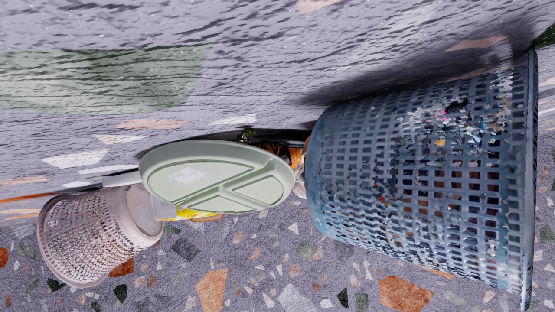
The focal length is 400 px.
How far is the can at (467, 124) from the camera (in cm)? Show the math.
Opposite edges: (413, 128), (523, 128)
Actual span ≈ 16.0 cm
Span in the image = 523 − 413 = 110 px
Depth = focal length × actual span ÷ span in the image = 400 × 16.0 ÷ 110 = 58.2 cm
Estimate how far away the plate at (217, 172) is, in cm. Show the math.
Opposite edges: (141, 176), (295, 176)
Actual span ≈ 22.7 cm
Span in the image = 295 − 141 = 154 px
Depth = focal length × actual span ÷ span in the image = 400 × 22.7 ÷ 154 = 59.0 cm
